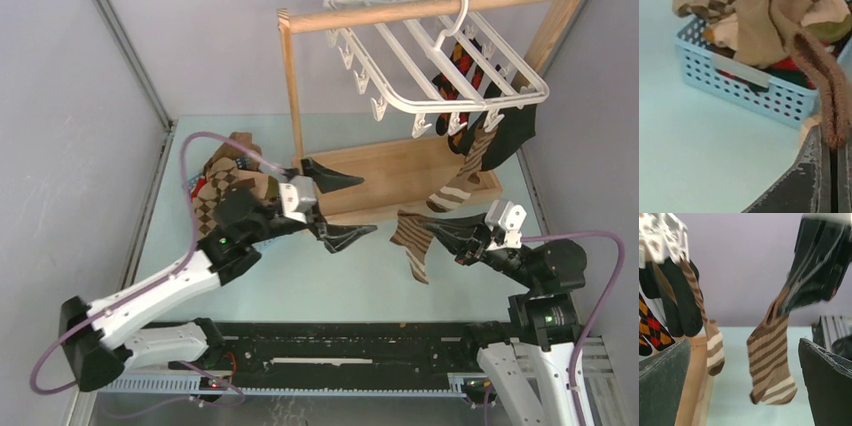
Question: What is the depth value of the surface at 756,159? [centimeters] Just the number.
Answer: 59.1

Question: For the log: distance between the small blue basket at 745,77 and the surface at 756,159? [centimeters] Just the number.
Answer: 10.3

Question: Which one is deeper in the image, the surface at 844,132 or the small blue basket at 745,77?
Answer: small blue basket at 745,77

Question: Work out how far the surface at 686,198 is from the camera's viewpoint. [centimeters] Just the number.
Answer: 55.3

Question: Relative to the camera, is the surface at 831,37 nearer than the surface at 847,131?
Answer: no

